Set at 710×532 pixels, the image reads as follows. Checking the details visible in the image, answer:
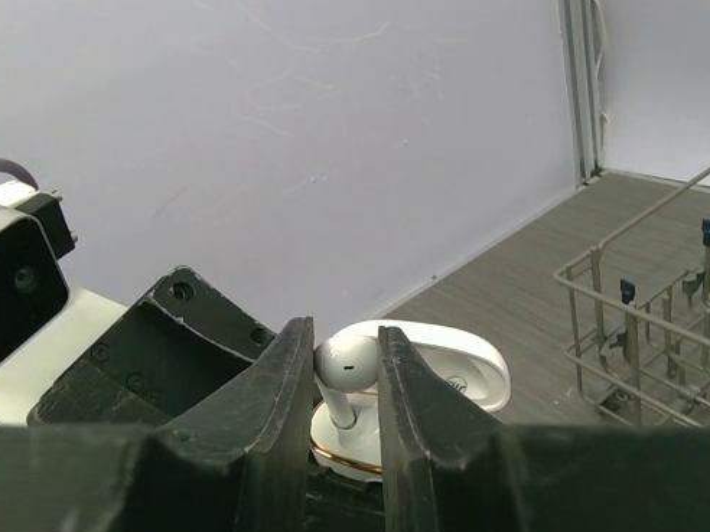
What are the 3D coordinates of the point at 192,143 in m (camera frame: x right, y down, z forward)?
(-0.167, -0.126, 0.582)

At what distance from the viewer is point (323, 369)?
142 mm

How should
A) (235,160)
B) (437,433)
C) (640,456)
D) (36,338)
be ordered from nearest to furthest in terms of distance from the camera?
(640,456) < (437,433) < (36,338) < (235,160)

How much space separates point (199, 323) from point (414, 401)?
0.381 ft

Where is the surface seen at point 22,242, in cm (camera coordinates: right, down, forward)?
(-10.5, -0.7, 17.6)

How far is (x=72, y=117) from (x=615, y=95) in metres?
0.707

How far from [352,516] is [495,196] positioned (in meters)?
0.714

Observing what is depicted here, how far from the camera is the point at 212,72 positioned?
0.570 meters

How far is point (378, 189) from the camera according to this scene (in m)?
0.710

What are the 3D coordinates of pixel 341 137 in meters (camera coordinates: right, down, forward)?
(-0.016, -0.150, 0.663)

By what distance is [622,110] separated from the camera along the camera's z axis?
0.812 m

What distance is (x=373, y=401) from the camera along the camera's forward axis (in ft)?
0.534

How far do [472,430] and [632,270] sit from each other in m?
0.608

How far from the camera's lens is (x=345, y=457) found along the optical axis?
158mm

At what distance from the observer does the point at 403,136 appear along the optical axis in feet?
2.311

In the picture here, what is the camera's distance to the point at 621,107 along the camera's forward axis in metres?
0.813

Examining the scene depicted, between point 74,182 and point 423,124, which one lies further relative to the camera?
point 423,124

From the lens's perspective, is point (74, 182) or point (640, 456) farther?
point (74, 182)

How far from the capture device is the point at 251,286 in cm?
66.4

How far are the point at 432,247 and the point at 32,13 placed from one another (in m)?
0.523

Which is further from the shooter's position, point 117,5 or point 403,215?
point 403,215

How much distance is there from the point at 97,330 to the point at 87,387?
0.125 ft

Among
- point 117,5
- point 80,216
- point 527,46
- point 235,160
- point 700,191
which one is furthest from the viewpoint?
point 527,46
